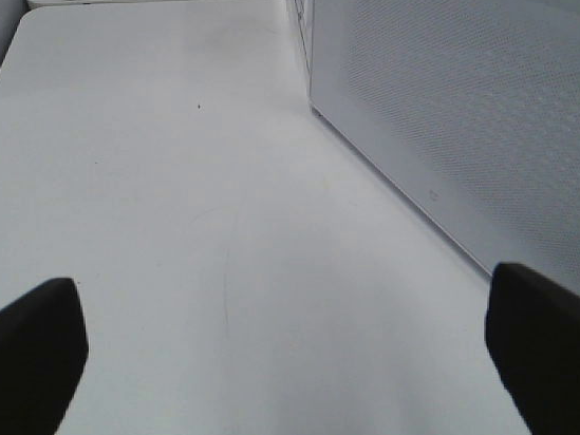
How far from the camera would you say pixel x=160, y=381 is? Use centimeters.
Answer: It's 35.7cm away.
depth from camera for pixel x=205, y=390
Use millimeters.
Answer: Approximately 353mm.
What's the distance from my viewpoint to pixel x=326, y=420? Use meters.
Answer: 0.340m from the camera.
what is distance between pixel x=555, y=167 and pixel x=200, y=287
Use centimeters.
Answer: About 25.8cm apart.
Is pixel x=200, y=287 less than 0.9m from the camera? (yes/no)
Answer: Yes
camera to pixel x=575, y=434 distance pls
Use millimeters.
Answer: About 91mm.
